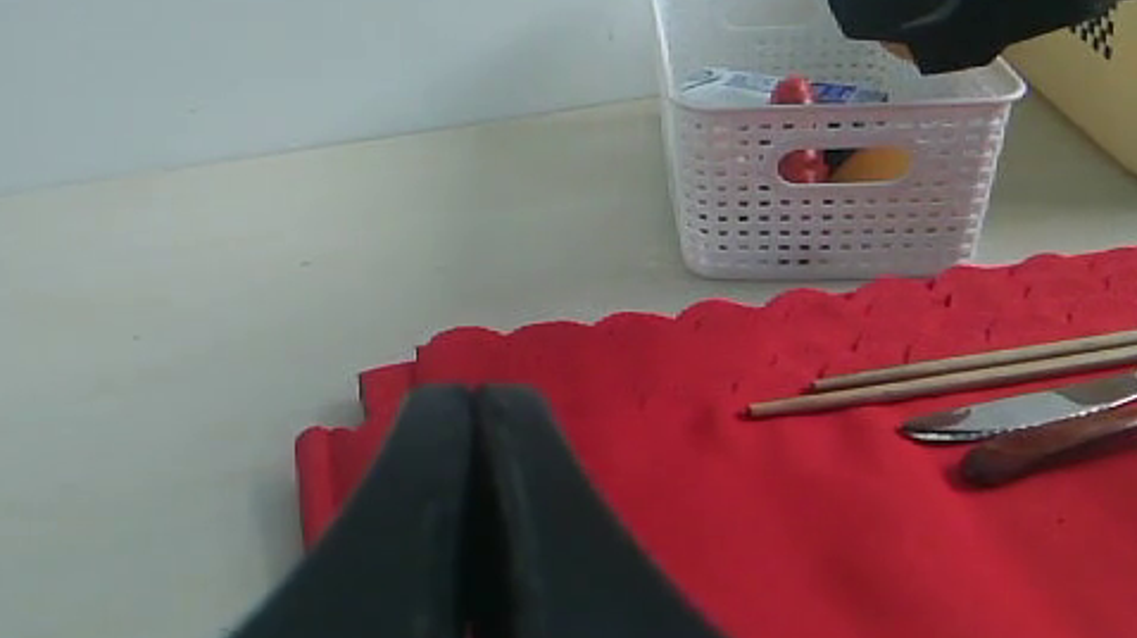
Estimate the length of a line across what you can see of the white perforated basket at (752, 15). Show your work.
Actual size ≈ 14.4 cm
Edge pixels: (664, 125), (1008, 108)
Size in pixels = √((1008 − 664)² + (125 − 108)²) = 344 px
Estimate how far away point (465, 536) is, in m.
0.094
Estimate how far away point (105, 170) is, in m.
0.703
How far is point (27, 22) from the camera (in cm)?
65.3
